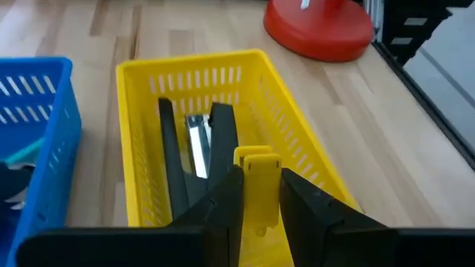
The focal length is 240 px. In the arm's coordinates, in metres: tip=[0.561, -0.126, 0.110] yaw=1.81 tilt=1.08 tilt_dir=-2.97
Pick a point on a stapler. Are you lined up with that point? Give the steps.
Stapler: at (194, 160)
Going straight down, the gripper lands at: (261, 177)
Gap right in the picture ~ -0.036 m
Gap up in the picture ~ 0.040 m
Picture right, in the arm's axes = (cos(yaw), sin(yaw)) = (cos(1.81), sin(1.81)) = (-0.237, 0.972)
Picture up, in the arm's axes = (-sin(yaw), cos(yaw)) = (-0.972, -0.237)
Move = gap right * picture right + gap up * picture up = -0.036 * (-0.237, 0.972) + 0.040 * (-0.972, -0.237) = (-0.030, -0.044) m
Target = tip + move = (0.561, -0.126) + (-0.030, -0.044) = (0.531, -0.170) m
Distance to move = sqrt((-0.030)**2 + (-0.044)**2) = 0.053 m
Lined up (within 0.02 m)? 0.053 >= 0.02, so no
